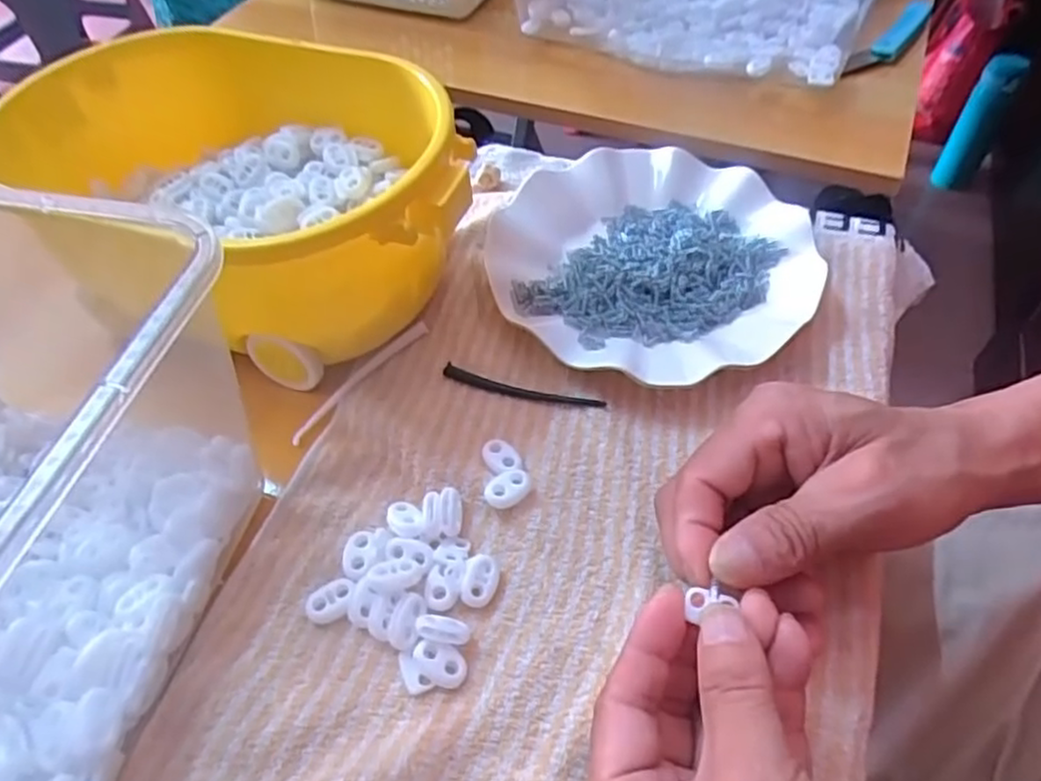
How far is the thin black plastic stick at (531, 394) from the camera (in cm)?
36.2
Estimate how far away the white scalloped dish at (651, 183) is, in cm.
40.8
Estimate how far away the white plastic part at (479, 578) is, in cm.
29.9
